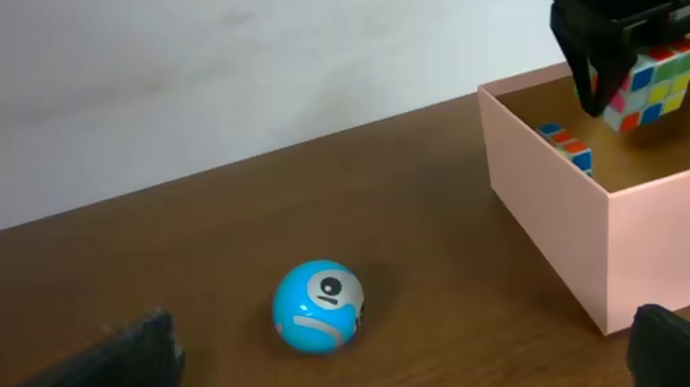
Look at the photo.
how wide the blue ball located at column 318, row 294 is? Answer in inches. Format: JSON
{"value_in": 2.2}
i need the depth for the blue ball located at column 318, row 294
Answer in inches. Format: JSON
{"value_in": 11.3}
